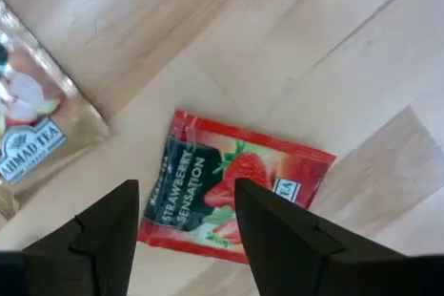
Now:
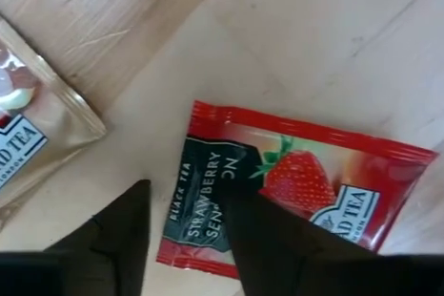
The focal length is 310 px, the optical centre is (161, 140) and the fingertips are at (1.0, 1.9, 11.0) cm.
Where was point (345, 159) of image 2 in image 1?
[279, 159]
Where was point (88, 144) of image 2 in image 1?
[96, 143]
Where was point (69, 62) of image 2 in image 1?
[87, 82]
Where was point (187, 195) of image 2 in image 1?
[164, 184]
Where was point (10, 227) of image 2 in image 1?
[27, 208]
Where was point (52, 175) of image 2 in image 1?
[67, 165]
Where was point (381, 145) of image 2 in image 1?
[303, 150]
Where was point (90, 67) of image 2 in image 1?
[103, 87]
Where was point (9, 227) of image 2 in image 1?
[25, 208]
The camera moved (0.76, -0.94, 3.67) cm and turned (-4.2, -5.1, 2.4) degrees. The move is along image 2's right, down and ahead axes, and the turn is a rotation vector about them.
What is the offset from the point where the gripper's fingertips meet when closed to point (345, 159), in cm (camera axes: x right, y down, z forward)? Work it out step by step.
Match in image 1: (279, 159)
Lens distortion: small
Without the rotation = (279, 159) rotated by (4.2, 5.1, -2.4) degrees = (312, 131)
Shift in x = 312 - 345 = -33 px
Pixels from centre = 312 - 161 = 151 px
Depth = (focal length × move right - pixels from centre × move ahead) / shift = (310 × 0.76 - 151 × 3.67) / (-33) = (235.6 - 554.17) / (-33) = -318.57 / (-33) = 9.7 cm
Right of the camera = (x - centre x) × depth / focal length = (345 - 161) × 9.7 / 310 = 5.8 cm
Down from the camera = (y - centre y) × depth / focal length = (159 - 140) × 9.7 / 310 = 0.6 cm
Offset = (right, down, depth) - fingertips = (5.8, 0.6, 9.7) - (1.0, 1.9, 11.0) = (4.8, -1.3, -1.3) cm
Between the fingers? maybe
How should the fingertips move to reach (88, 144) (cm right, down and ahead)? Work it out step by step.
Match in image 1: (96, 143)
Lens distortion: small
Without the rotation = (96, 143) rotated by (4.2, 5.1, -2.4) degrees = (124, 122)
Shift in x = 124 - 88 = 36 px
Pixels from centre = 124 - 161 = -37 px
Depth = (focal length × move right - pixels from centre × move ahead) / shift = (310 × 0.76 - (-37) × 3.67) / 36 = (235.6 - (-135.79)) / 36 = 371.39 / 36 = 10.3 cm
Right of the camera = (x - centre x) × depth / focal length = (88 - 161) × 10.3 / 310 = -2.4 cm
Down from the camera = (y - centre y) × depth / focal length = (144 - 140) × 10.3 / 310 = 0.1 cm
Offset = (right, down, depth) - fingertips = (-2.4, 0.1, 10.3) - (1.0, 1.9, 11.0) = (-3.4, -1.8, -0.7) cm
Between the fingers? no
